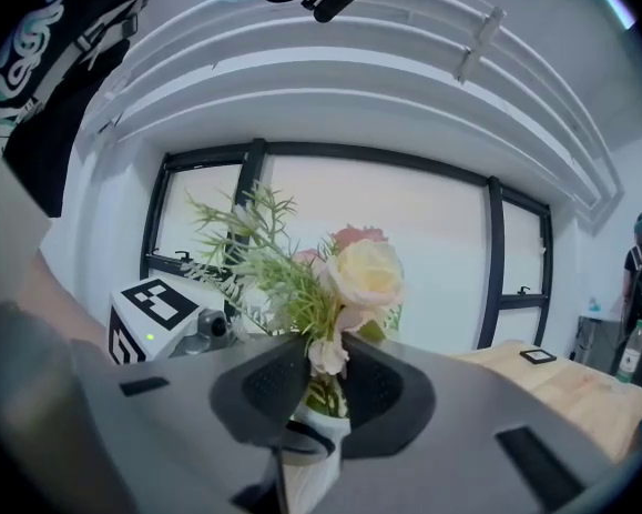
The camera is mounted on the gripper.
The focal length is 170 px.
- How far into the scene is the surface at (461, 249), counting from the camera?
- about 917 millimetres
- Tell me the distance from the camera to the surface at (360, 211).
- about 967 millimetres
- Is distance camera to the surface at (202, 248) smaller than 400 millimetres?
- no
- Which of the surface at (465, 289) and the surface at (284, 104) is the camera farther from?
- the surface at (465, 289)
